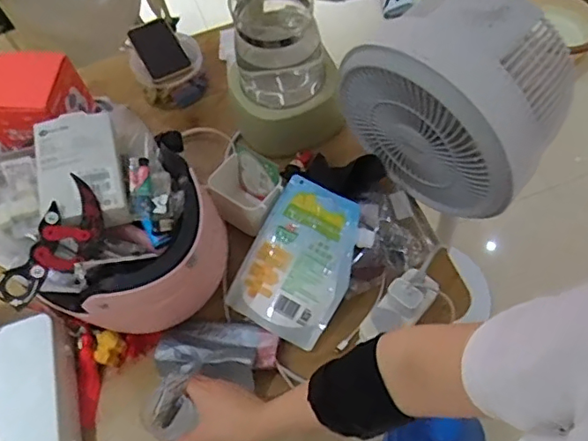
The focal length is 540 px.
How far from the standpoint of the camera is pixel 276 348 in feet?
2.343

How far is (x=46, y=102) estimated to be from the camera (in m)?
0.742

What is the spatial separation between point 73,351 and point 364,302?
0.389 metres

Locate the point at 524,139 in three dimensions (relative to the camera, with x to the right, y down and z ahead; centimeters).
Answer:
(25.7, -9.0, 59.1)

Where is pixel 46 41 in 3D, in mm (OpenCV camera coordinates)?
(-630, -455, 1428)

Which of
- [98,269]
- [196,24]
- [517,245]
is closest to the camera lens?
[98,269]

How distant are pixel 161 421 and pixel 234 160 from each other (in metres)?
0.394

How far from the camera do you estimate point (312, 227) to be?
743 mm

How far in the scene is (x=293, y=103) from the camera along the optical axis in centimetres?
85.7

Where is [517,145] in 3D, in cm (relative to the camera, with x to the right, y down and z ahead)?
(24.7, -8.3, 58.8)

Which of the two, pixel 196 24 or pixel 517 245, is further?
pixel 196 24

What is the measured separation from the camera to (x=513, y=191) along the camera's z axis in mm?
622

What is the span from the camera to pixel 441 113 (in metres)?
0.596

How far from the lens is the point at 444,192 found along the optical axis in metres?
0.729

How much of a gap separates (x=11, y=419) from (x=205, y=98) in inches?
22.74

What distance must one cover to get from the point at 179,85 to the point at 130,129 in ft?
0.948

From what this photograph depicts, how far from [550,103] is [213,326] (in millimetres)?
502

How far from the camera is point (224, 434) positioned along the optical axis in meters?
0.573

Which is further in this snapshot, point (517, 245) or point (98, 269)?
point (517, 245)

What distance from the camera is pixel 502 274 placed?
217.3 centimetres

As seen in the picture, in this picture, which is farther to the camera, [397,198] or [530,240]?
[530,240]

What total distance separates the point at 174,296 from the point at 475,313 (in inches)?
36.98

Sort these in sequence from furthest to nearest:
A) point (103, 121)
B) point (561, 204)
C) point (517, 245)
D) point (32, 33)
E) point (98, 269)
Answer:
point (517, 245) > point (561, 204) > point (32, 33) > point (103, 121) > point (98, 269)
